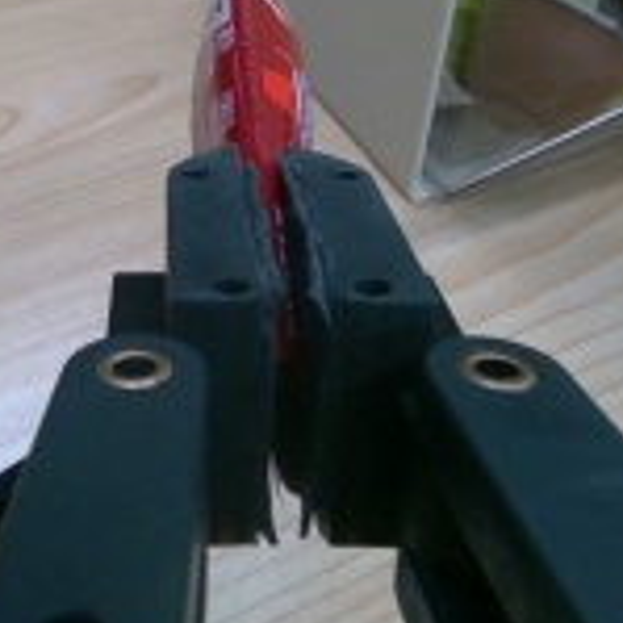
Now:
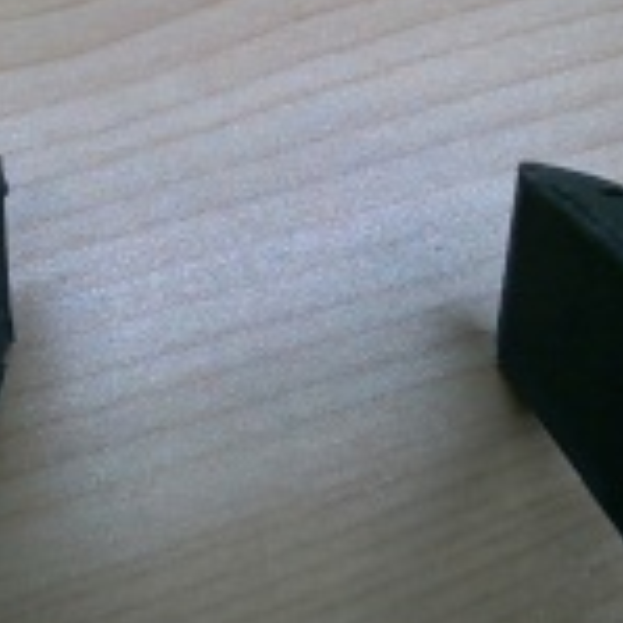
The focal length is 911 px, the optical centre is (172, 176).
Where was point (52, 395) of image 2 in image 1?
out of view
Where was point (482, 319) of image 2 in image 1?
out of view
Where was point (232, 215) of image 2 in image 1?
out of view
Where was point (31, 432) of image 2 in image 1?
out of view
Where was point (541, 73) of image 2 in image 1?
hidden
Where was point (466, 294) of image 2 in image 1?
out of view
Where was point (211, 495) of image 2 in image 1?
out of view
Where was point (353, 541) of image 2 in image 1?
out of view
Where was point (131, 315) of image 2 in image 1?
out of view
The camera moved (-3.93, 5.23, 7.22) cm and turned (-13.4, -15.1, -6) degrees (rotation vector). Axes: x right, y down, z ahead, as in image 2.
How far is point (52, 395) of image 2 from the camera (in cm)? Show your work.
Same point in image 1: out of view, so can't triangulate
Depth by eye ≈ 10.6 cm
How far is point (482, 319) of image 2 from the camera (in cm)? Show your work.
Same point in image 1: out of view, so can't triangulate
Depth by eye ≈ 11.1 cm
